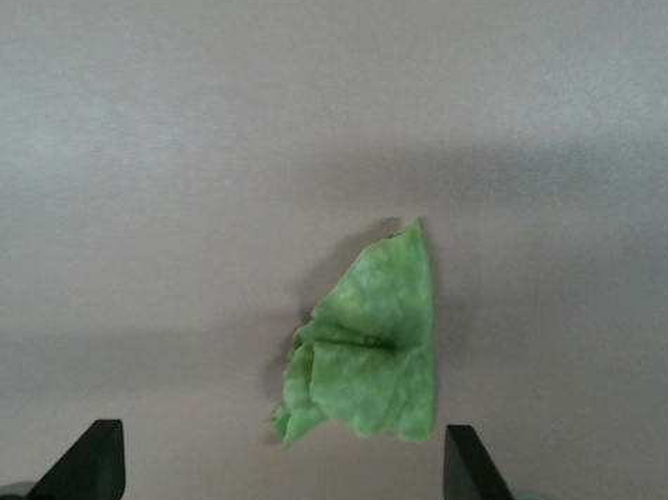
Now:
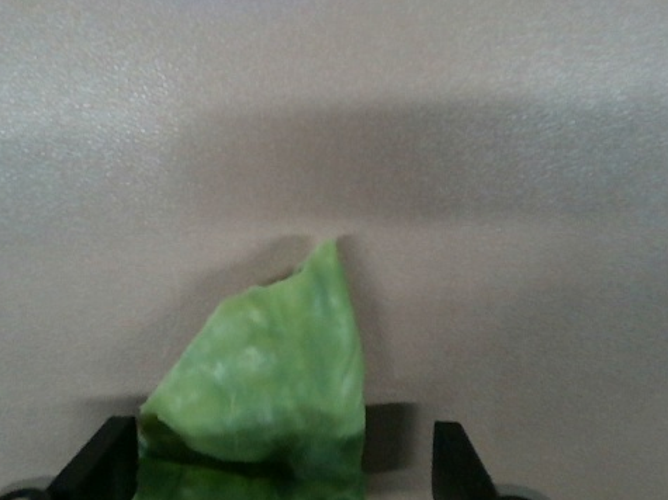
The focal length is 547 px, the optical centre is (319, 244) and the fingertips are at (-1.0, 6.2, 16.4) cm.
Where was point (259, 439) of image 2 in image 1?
[380, 320]
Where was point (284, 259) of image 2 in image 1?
[388, 229]
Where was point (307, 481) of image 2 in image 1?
[403, 346]
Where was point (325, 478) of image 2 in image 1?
[412, 344]
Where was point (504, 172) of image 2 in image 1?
[502, 183]
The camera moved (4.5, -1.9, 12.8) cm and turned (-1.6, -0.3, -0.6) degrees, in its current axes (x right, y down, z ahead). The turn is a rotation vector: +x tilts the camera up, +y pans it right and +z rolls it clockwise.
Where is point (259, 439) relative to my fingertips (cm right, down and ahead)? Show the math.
Same point in image 1: (380, 320)
Lens distortion: small
With the camera's turn undone = (380, 320) rotated by (1.6, 0.3, 0.6) degrees = (382, 305)
Disparity in y = 305 − 439 = -134 px
Pixels from centre = 305 − 244 = 61 px
Depth = (focal length × move down − pixels from centre × move ahead) / disparity = (547 × (-1.9) − 61 × 12.8) / (-134) = (-1039.3 − 780.8) / (-134) = -1820.1 / (-134) = 13.6 cm
Right of the camera = (x − centre x) × depth / focal length = (259 − 319) × 13.6 / 547 = -1.5 cm
Down from the camera = (y − centre y) × depth / focal length = (439 − 244) × 13.6 / 547 = 4.8 cm
Offset = (right, down, depth) − fingertips = (-1.5, 4.8, 13.6) − (-1.0, 6.2, 16.4) = (-0.5, -1.4, -2.8) cm
Between the fingers? maybe
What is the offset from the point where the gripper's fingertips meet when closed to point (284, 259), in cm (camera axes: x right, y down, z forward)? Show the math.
Same point in image 1: (388, 229)
Lens distortion: small
With the camera's turn undone = (388, 229) rotated by (1.6, 0.3, 0.6) degrees = (391, 214)
Disparity in x = 391 − 284 = 107 px
Pixels from centre = 391 − 319 = 72 px
Depth = (focal length × move right − pixels from centre × move ahead) / disparity = (547 × 4.5 − 72 × 12.8) / 107 = (2461.5 − 921.6) / 107 = 1539.9 / 107 = 14.4 cm
Right of the camera = (x − centre x) × depth / focal length = (284 − 319) × 14.4 / 547 = -0.9 cm
Down from the camera = (y − centre y) × depth / focal length = (259 − 244) × 14.4 / 547 = 0.4 cm
Offset = (right, down, depth) − fingertips = (-0.9, 0.4, 14.4) − (-1.0, 6.2, 16.4) = (0.1, -5.8, -2.0) cm
Between the fingers? no
